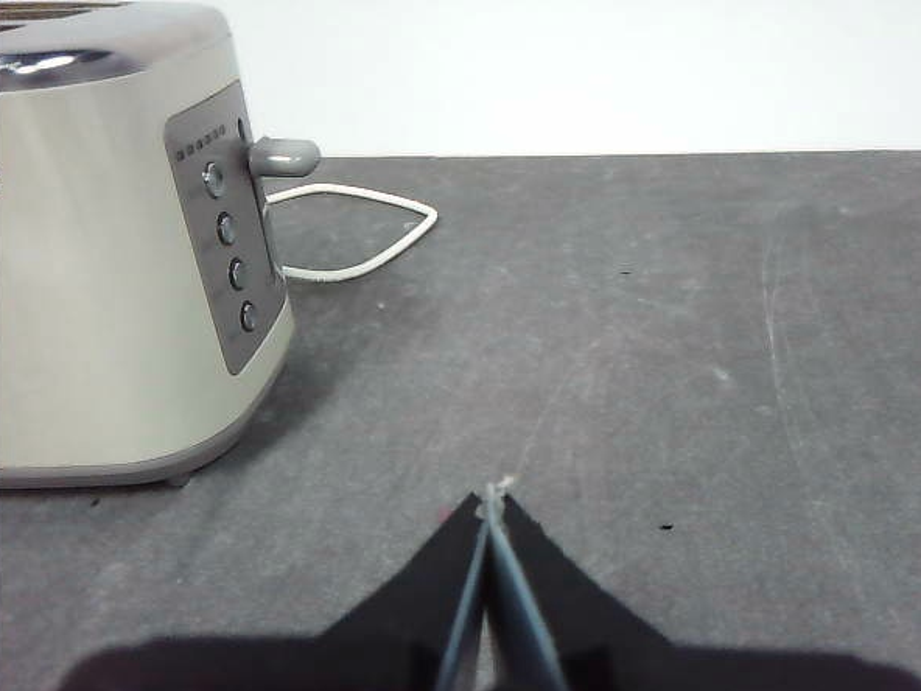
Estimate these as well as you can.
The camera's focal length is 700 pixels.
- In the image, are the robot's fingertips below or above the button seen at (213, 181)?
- Below
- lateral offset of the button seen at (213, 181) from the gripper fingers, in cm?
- Left 11.6 cm
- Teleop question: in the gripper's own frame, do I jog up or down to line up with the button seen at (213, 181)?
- Up
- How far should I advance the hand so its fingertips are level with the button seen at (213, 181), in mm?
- 179 mm
